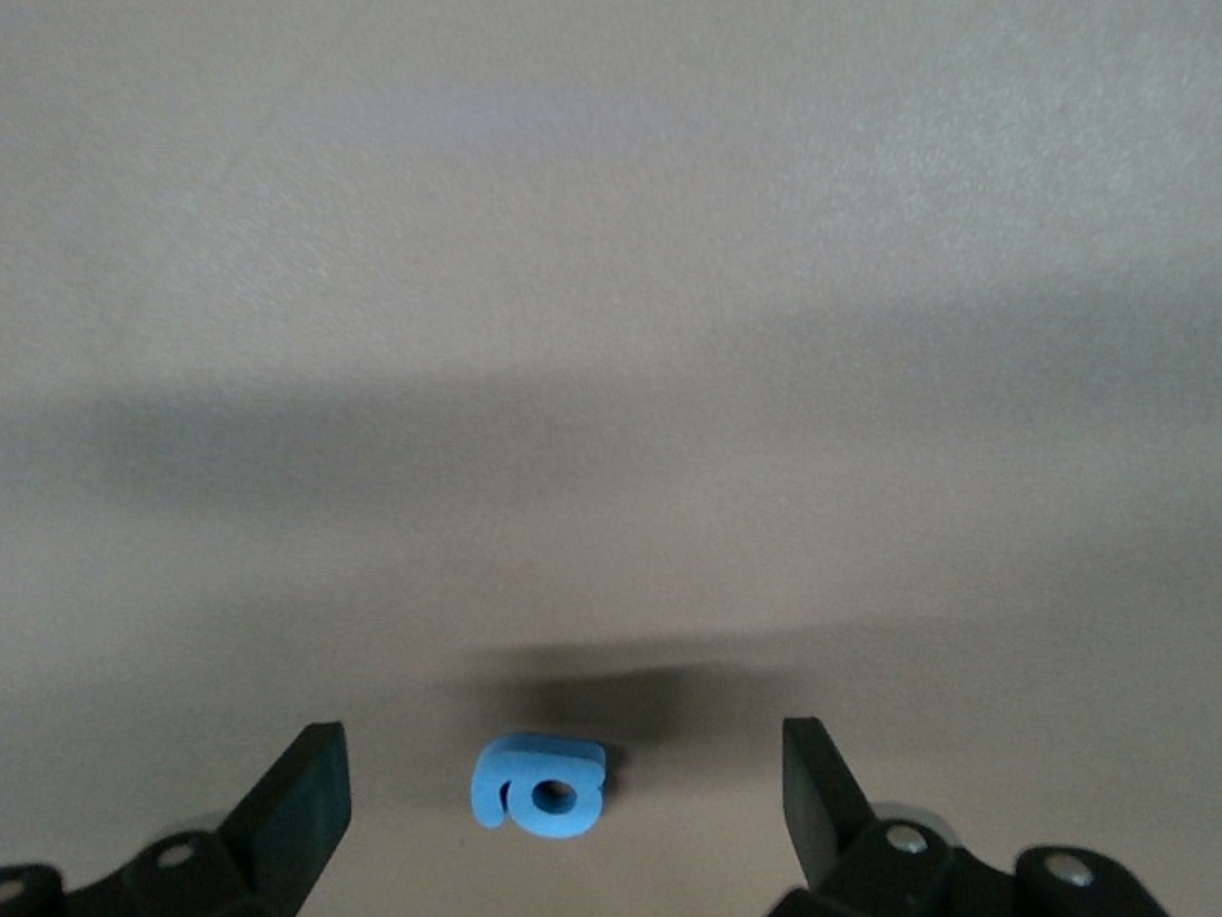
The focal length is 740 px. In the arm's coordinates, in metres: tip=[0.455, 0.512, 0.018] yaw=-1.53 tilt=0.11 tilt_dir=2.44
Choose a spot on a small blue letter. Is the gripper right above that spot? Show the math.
Small blue letter: at (545, 778)
Spot straight below the gripper: (577, 685)
Gap right in the image ≈ -0.008 m
Gap up in the image ≈ -0.021 m
Image right, in the arm's axes = (cos(yaw), sin(yaw)) = (cos(-1.53), sin(-1.53)) = (0.041, -0.999)
Image up, in the arm's axes = (-sin(yaw), cos(yaw)) = (0.999, 0.041)
Move = gap right × image right + gap up × image up = -0.008 × (0.041, -0.999) + (-0.021) × (0.999, 0.041) = (-0.021, 0.007) m
Goal = tip + move = (0.455, 0.512) + (-0.021, 0.007) = (0.434, 0.519) m
Distance to move = √((-0.021)² + 0.007²) = 0.022 m
Lined up (within 0.02 m)? 0.022 ≥ 0.02, so no
